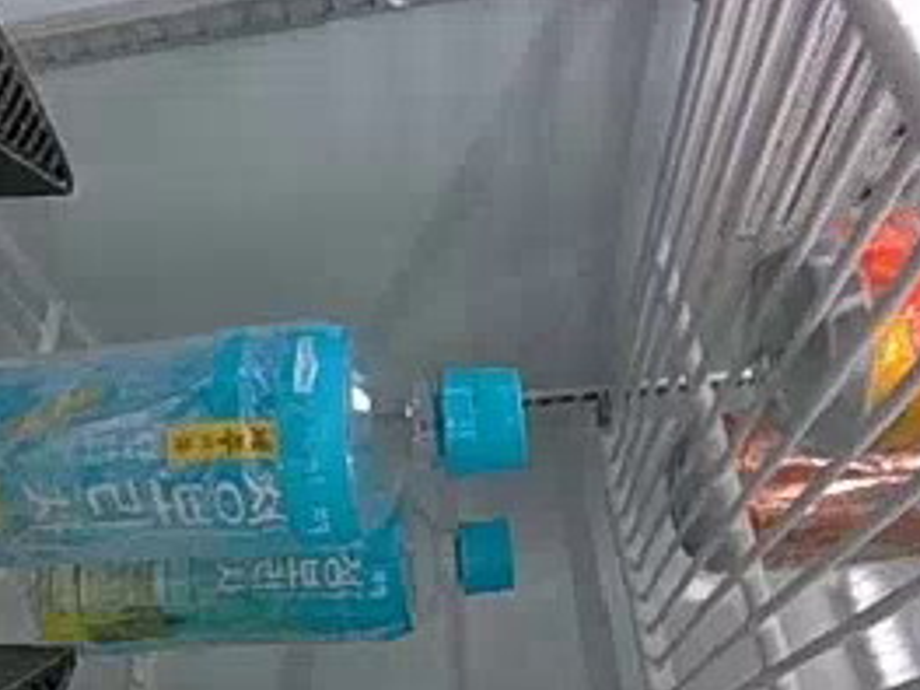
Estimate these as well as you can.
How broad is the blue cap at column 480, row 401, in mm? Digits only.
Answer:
24
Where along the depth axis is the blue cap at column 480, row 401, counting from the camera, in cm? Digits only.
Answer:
21.2
